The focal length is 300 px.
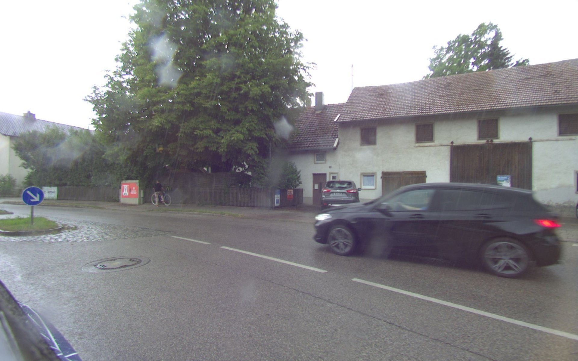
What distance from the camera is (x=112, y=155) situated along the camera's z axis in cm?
1773

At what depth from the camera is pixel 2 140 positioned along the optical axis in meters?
35.0

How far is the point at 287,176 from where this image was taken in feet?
52.6

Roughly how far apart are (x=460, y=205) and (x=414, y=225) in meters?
0.86

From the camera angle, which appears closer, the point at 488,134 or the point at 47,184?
the point at 488,134

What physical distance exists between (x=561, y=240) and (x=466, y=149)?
44.0 ft

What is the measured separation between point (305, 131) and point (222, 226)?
12747 mm

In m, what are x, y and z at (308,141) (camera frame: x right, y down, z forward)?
(1.57, -2.47, 20.02)

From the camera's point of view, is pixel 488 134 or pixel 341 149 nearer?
pixel 488 134

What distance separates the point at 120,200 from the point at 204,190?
7433 mm

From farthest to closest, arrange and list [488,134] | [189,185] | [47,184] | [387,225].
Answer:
[47,184] → [189,185] → [488,134] → [387,225]

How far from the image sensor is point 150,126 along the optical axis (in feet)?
49.6

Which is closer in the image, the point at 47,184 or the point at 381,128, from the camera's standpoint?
the point at 381,128

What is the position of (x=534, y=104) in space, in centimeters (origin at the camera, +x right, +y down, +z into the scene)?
(1189, -347, 1428)

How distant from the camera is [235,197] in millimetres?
16753

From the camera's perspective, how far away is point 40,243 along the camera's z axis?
7411mm

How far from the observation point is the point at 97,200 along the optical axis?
73.0ft

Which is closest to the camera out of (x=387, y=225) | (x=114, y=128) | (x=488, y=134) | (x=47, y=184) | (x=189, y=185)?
(x=387, y=225)

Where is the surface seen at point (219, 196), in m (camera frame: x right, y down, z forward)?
(-3.77, 0.97, 17.32)

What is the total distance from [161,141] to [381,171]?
12521 mm

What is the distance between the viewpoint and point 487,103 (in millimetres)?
15698

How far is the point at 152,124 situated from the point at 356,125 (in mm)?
11659

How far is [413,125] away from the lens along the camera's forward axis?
17.3 metres
